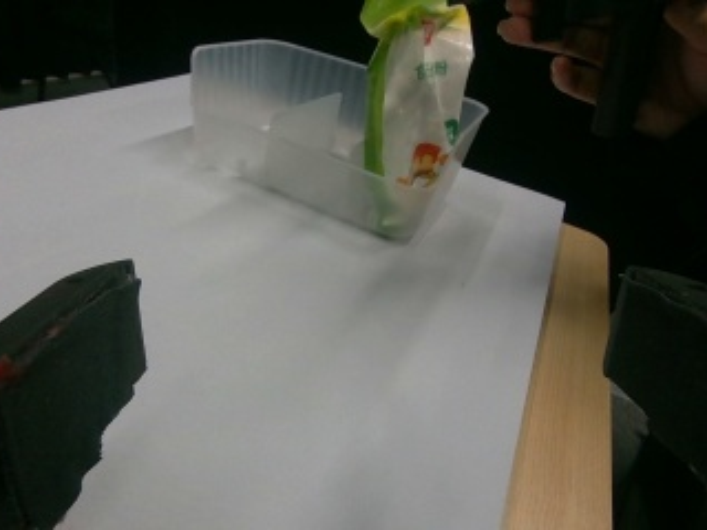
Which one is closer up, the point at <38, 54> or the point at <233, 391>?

The point at <233, 391>.

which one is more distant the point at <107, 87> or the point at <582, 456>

The point at <107, 87>.

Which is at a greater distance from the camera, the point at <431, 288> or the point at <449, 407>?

The point at <431, 288>.

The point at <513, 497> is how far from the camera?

Approximately 23.7 cm.

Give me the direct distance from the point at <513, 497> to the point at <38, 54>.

Approximately 266.3 cm.

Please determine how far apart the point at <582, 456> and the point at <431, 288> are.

Approximately 13.5 cm.

